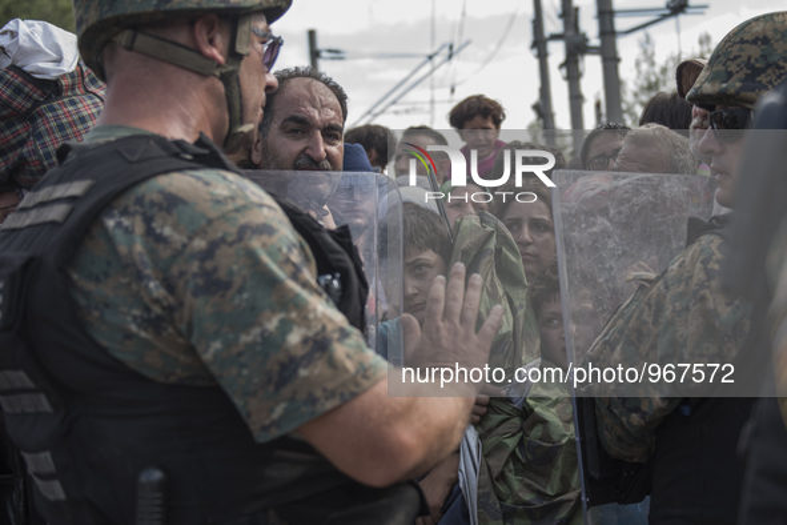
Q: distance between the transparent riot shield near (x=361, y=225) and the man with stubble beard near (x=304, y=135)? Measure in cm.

47.2cm

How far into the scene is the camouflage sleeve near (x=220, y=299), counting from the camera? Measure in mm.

964mm

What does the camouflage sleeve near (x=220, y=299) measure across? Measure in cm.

19.7cm

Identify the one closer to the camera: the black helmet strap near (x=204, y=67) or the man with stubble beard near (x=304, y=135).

the black helmet strap

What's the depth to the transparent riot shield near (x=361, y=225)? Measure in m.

1.400m

